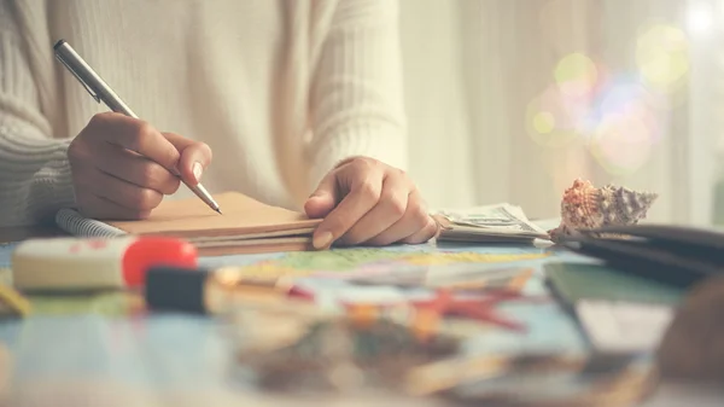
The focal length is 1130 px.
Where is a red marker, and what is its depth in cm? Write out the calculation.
Pixel: (94, 261)
Endpoints: (12, 268), (196, 254)
Span in pixels = √((196 − 12)² + (268 − 254)²) = 185 px
Real span ≈ 10.3 cm
Distance = focal length × real span / span in pixels = 1130 × 10.3 / 185 = 62.9 cm
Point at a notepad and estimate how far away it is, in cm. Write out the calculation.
Pixel: (208, 226)
Endpoints: (56, 221), (314, 228)
Span in pixels = √((314 − 56)² + (228 − 221)²) = 258 px
Real span ≈ 19.4 cm
Distance = focal length × real span / span in pixels = 1130 × 19.4 / 258 = 85.0 cm
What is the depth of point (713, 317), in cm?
50.2
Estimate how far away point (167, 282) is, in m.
0.597
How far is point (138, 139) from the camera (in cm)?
90.8
